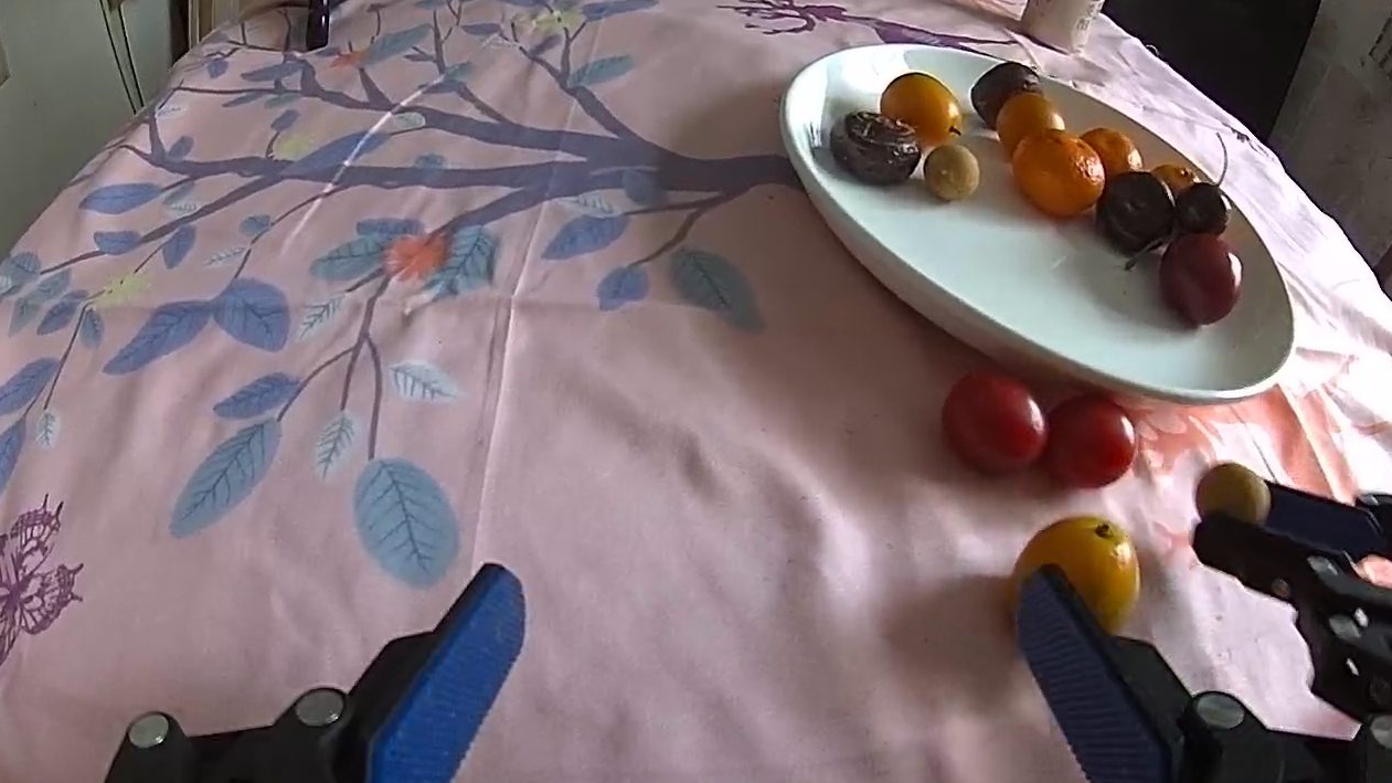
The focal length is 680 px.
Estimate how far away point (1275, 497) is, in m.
0.166
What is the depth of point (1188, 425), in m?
0.231
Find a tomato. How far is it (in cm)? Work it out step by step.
Location: (997, 426)
Opposite edges: (960, 457), (1028, 390)
Size in the image = sqrt((1028 - 960)^2 + (457 - 390)^2) = 95 px
True size: about 2.8 cm
Distance from the camera = focal length * true size / size in the image = 680 * 2.8 / 95 = 20.0 cm
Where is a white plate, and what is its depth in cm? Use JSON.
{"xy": [1028, 287], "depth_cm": 25.6}
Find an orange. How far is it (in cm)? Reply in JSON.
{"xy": [1058, 172], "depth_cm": 27.6}
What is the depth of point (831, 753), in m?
0.140
